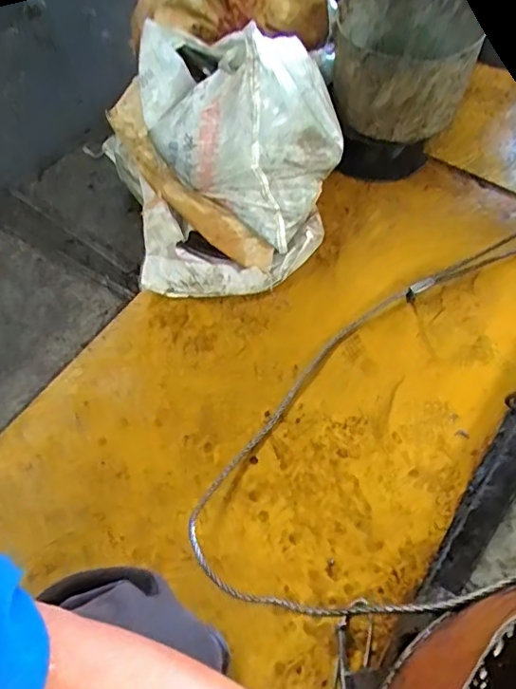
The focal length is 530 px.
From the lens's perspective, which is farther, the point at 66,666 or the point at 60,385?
the point at 60,385

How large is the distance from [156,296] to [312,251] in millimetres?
320

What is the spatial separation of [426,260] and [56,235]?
29.45 inches

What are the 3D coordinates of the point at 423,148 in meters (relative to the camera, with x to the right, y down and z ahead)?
(0.365, -0.431, 1.174)

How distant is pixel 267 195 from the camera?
1005 millimetres

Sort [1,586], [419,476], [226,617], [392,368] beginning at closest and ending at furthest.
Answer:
[1,586]
[226,617]
[419,476]
[392,368]

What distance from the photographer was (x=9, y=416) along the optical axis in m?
0.901

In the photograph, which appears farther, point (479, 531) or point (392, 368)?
point (392, 368)

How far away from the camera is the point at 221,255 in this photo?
1.034 metres

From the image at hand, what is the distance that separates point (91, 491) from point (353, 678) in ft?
1.545

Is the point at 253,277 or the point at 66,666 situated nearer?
the point at 66,666

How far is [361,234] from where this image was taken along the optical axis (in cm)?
109.4

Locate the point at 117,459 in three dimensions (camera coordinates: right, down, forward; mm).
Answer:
(-232, 190, 879)

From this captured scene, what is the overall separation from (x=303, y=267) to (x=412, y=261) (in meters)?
0.218

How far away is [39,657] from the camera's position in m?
0.212

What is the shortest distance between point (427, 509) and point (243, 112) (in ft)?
2.347

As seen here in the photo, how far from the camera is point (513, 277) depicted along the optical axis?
1.018 m

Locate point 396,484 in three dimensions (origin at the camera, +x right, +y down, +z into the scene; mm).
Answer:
(223, 226, 860)

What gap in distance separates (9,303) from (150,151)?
0.390 meters

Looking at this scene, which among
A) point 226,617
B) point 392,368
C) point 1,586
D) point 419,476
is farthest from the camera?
point 392,368

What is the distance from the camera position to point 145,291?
39.60 inches

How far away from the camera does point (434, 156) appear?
1.171m

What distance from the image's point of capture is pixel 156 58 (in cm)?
90.7
